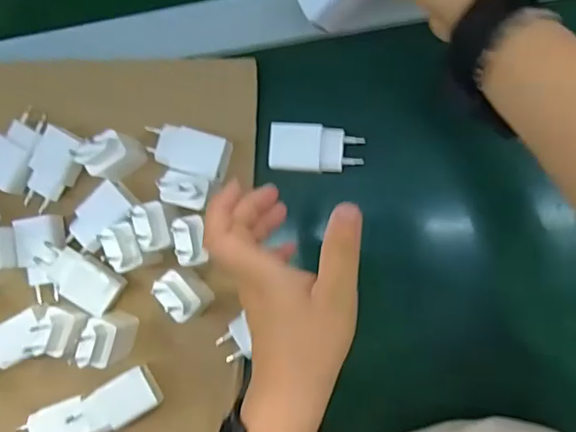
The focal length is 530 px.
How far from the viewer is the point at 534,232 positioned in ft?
1.571

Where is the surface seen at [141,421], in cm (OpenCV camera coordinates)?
(-13.5, 18.9, 48.2)

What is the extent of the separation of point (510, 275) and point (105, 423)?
0.391m

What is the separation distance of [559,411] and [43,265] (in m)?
0.482

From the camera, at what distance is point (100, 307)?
461 millimetres

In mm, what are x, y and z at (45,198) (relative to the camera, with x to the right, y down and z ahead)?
(-227, -16, 493)

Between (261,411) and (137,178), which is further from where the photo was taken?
(137,178)

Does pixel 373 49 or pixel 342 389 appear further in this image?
pixel 342 389

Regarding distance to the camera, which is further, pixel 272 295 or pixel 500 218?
pixel 500 218

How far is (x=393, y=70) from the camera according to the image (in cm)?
48.0

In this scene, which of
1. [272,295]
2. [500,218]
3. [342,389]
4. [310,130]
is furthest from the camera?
[342,389]

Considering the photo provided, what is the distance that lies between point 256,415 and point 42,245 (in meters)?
0.292

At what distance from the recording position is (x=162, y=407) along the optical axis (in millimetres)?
480

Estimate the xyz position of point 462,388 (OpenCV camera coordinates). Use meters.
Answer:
(0.171, 0.170, 0.517)

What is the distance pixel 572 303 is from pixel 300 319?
0.305m

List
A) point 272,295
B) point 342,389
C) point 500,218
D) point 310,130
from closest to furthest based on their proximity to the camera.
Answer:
point 272,295, point 310,130, point 500,218, point 342,389

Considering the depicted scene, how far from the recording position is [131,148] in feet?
1.551

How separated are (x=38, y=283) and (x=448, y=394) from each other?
1.339 feet

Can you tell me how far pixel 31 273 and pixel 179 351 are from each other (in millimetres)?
157

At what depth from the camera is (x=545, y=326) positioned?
0.479 meters

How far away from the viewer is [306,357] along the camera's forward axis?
0.282m

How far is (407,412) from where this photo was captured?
53.3cm

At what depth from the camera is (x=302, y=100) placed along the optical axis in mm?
483
